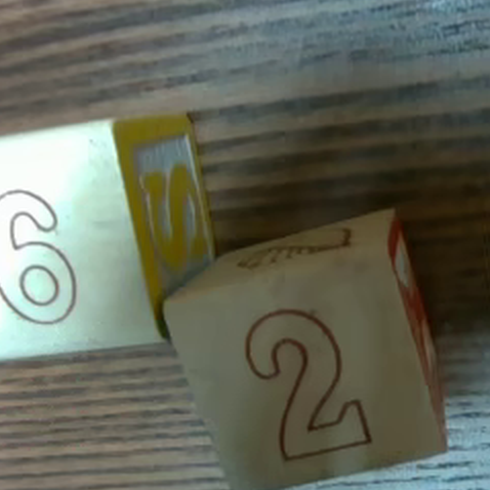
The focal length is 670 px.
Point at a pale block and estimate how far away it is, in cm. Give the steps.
Pixel: (56, 212)
Opposite edges: (42, 132), (78, 350)
Span in the image = sqrt((78 - 42)**2 + (350 - 132)**2) = 221 px
True span ~ 2.8 cm
Distance from the camera = focal length * true span / span in the image = 670 * 2.8 / 221 = 8.5 cm
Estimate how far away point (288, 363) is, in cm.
8.4
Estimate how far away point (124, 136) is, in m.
0.083
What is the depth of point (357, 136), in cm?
10.6
